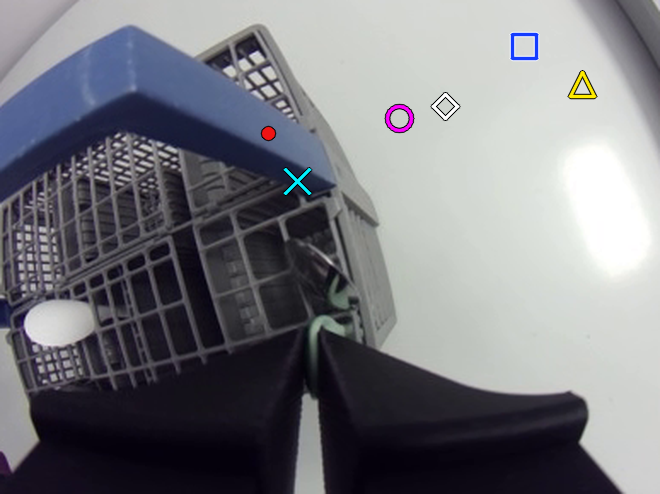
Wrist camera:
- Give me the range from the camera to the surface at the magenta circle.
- 24.8 cm.
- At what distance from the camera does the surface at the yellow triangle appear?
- 21.4 cm.
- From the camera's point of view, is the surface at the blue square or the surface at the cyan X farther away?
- The surface at the blue square.
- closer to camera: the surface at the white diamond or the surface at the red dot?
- The surface at the red dot.
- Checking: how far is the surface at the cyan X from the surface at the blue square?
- 22.5 cm.
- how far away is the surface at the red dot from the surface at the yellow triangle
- 24.4 cm.
